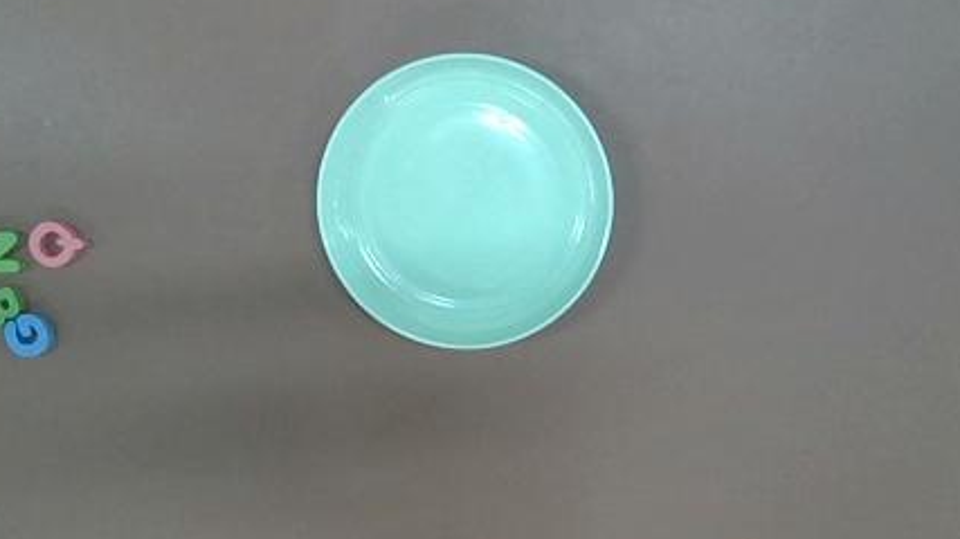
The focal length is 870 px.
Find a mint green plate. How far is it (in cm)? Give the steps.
Pixel: (466, 183)
Edges: (360, 97), (570, 307)
Size in pixels = sqrt((570 - 360)**2 + (307 - 97)**2) = 297 px
Actual size ~ 19.9 cm
Depth = focal length * actual size / size in pixels = 870 * 19.9 / 297 = 58.3 cm
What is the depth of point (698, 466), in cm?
62.6
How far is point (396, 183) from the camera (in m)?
0.60
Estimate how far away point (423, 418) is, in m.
0.63
